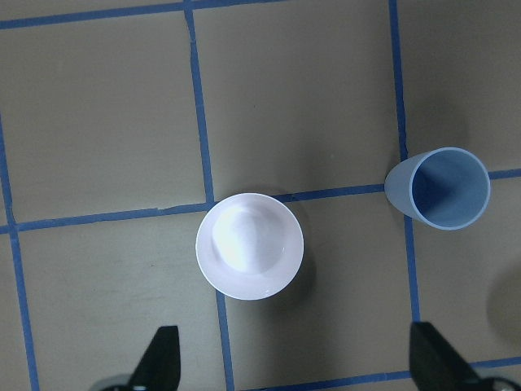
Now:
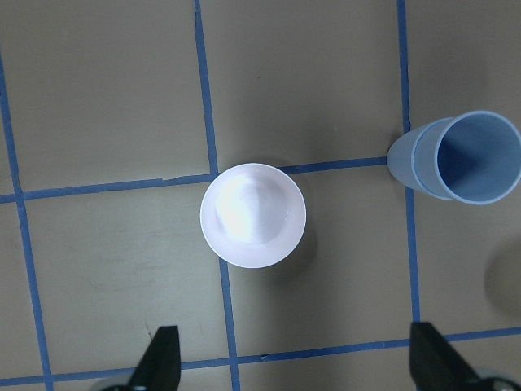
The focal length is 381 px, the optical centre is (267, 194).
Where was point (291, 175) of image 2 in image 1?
[288, 204]
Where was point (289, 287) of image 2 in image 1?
[287, 317]
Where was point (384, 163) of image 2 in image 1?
[382, 190]
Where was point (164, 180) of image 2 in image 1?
[159, 209]
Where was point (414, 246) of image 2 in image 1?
[414, 274]
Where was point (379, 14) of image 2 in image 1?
[373, 43]
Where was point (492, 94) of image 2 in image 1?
[488, 120]
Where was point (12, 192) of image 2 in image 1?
[5, 224]
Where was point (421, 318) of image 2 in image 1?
hidden
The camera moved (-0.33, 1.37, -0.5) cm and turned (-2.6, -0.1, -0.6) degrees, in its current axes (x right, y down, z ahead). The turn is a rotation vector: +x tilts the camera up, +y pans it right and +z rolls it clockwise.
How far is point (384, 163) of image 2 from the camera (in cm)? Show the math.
Match in image 1: (382, 190)
Lens distortion: small
Corrected for the turn = (382, 190) rotated by (2.6, 0.1, 0.6) degrees = (383, 174)
Disparity in y = 174 − 163 = 11 px
Pixels from centre = 174 − 194 = -20 px
Depth = (focal length × move down − pixels from centre × move ahead) ÷ disparity = (381 × 1.37 − (-20) × (-0.5)) ÷ 11 = (521.97 − 10) ÷ 11 = 511.97 ÷ 11 = 46.5 cm
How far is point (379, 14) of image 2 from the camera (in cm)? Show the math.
Match in image 1: (373, 43)
Lens distortion: small
Corrected for the turn = (373, 43) rotated by (2.6, 0.1, 0.6) degrees = (377, 24)
Disparity in y = 24 − 14 = 10 px
Pixels from centre = 24 − 194 = -170 px
Depth = (focal length × move down − pixels from centre × move ahead) ÷ disparity = (381 × 1.37 − (-170) × (-0.5)) ÷ 10 = (521.97 − 85) ÷ 10 = 436.97 ÷ 10 = 43.7 cm
